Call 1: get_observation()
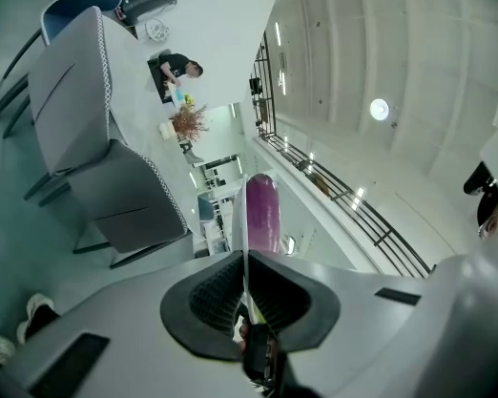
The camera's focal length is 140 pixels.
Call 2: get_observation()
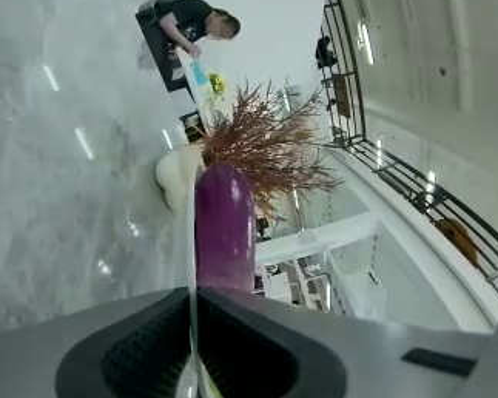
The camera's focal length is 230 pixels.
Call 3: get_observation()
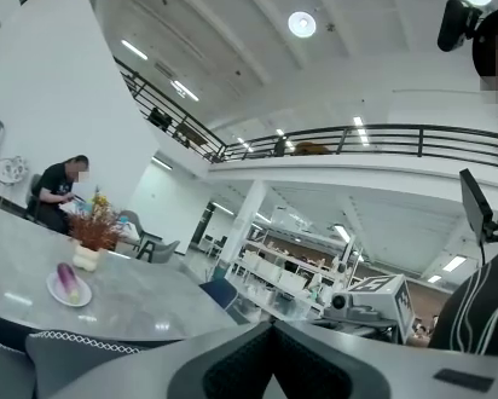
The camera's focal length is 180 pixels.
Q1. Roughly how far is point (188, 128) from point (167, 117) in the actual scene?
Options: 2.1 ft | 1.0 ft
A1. 2.1 ft

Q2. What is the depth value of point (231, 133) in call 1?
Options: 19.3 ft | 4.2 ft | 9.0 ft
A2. 19.3 ft

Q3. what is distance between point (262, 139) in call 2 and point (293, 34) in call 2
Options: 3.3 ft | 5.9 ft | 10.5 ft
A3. 10.5 ft

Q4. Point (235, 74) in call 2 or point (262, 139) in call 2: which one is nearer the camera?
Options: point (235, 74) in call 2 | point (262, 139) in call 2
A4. point (262, 139) in call 2

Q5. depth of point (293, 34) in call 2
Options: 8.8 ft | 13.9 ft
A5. 8.8 ft

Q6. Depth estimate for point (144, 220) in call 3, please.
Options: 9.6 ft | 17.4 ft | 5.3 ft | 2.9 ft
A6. 17.4 ft

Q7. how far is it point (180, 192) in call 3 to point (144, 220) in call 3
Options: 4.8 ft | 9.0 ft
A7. 4.8 ft

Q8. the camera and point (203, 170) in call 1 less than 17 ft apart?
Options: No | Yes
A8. No

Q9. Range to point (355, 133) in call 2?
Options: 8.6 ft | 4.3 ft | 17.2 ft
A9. 17.2 ft

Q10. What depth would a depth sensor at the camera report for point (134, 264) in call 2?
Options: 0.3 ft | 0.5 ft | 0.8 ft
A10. 0.8 ft

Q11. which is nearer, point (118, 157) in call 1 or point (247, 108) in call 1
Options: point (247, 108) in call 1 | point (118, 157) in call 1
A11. point (118, 157) in call 1

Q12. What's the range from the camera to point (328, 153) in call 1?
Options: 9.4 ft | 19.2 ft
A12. 19.2 ft

